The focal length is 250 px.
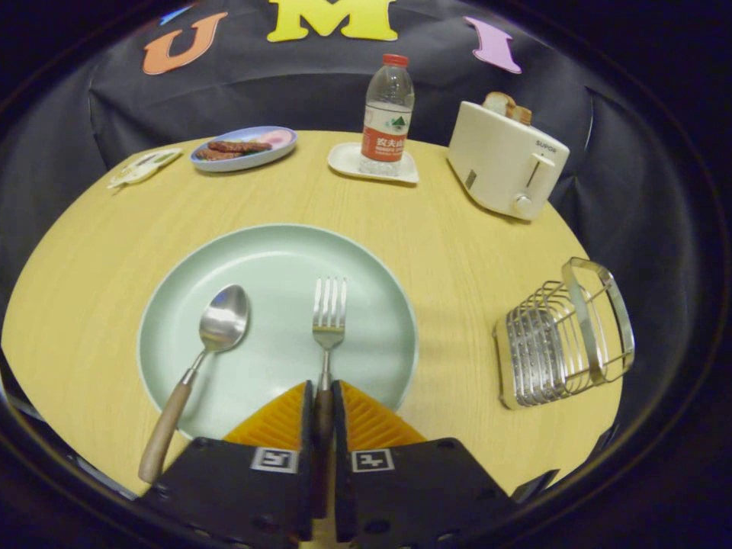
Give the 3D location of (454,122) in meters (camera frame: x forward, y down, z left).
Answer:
(0.515, -0.477, -0.268)

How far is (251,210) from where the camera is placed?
0.257m

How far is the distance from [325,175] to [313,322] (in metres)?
0.260

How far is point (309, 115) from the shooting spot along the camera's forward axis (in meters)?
0.507

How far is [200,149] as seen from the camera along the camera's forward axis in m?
0.324

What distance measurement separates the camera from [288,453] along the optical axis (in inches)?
2.25

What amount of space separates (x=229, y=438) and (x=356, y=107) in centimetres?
72.0

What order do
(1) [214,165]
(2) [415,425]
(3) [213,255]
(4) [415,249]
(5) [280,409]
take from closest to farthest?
1. (5) [280,409]
2. (2) [415,425]
3. (3) [213,255]
4. (4) [415,249]
5. (1) [214,165]

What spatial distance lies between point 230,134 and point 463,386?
0.601 metres

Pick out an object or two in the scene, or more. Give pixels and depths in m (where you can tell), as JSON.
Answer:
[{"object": "fork", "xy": [328, 324], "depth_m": 0.166}, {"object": "round table", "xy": [86, 252]}, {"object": "plate", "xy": [261, 252], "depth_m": 0.199}]

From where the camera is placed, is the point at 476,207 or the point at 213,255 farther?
the point at 476,207

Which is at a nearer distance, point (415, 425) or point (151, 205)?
point (415, 425)

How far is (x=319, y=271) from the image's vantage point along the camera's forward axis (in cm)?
19.8

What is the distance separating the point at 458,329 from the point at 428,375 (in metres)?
0.052

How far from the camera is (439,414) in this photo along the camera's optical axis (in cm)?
13.7

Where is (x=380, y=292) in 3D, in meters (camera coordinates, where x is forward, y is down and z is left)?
(0.182, 0.015, -0.011)

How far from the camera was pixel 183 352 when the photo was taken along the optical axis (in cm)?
13.4

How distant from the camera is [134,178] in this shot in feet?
0.900
